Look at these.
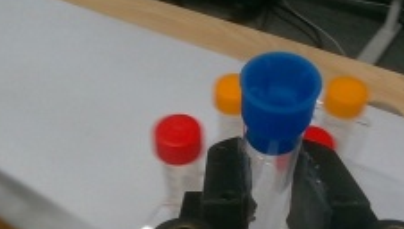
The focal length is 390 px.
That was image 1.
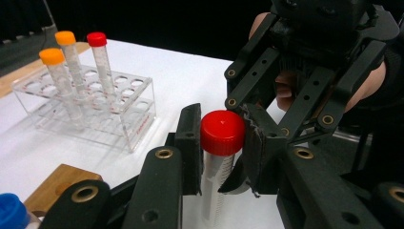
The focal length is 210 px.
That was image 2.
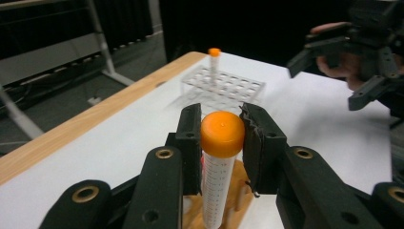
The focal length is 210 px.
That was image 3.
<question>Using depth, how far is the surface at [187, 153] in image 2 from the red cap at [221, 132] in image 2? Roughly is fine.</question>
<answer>I get 3 cm.</answer>
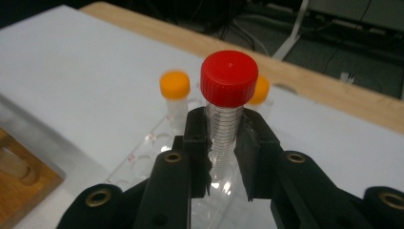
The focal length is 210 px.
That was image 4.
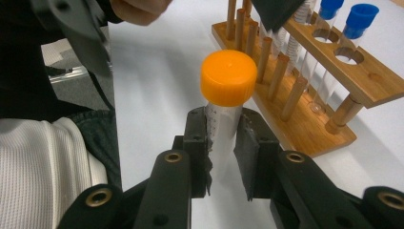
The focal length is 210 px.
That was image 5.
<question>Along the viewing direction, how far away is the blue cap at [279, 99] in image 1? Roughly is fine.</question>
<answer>Somewhere near 7 cm.</answer>
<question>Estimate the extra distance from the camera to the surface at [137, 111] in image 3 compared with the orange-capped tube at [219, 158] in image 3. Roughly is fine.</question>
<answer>About 37 cm.</answer>
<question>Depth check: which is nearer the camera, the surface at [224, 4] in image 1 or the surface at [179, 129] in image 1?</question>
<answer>The surface at [179, 129] in image 1, it seems.</answer>
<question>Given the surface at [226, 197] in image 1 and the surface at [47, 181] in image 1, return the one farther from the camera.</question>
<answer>The surface at [47, 181] in image 1 sits farther back.</answer>
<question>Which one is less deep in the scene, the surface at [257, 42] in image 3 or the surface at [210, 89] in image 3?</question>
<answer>The surface at [210, 89] in image 3, it seems.</answer>
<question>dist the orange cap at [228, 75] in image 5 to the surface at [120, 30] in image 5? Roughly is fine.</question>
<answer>Estimated: 36 cm.</answer>
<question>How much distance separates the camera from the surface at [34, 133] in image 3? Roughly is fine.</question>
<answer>129 cm from the camera.</answer>
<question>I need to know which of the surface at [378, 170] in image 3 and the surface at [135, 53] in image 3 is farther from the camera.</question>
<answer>I'd go with the surface at [135, 53] in image 3.</answer>
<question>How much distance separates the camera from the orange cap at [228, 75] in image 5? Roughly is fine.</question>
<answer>About 6 cm.</answer>
